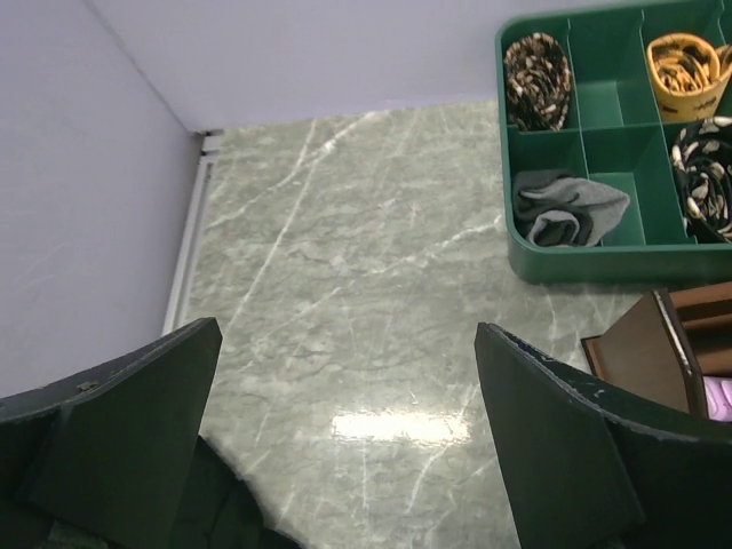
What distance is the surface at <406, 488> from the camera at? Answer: about 34.9 cm
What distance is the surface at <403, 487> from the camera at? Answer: about 35.0 cm
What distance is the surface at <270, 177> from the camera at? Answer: about 49.5 cm
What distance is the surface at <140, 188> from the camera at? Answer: about 47.2 cm
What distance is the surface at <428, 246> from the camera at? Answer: about 42.5 cm
